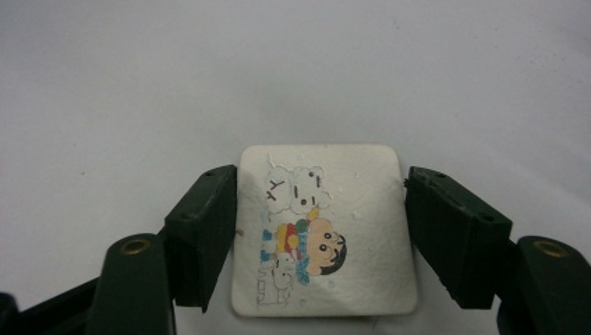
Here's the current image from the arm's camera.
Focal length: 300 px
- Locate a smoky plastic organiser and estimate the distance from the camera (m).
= not in view
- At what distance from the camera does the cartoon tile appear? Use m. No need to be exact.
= 0.09
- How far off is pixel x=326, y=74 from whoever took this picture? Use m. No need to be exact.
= 0.13
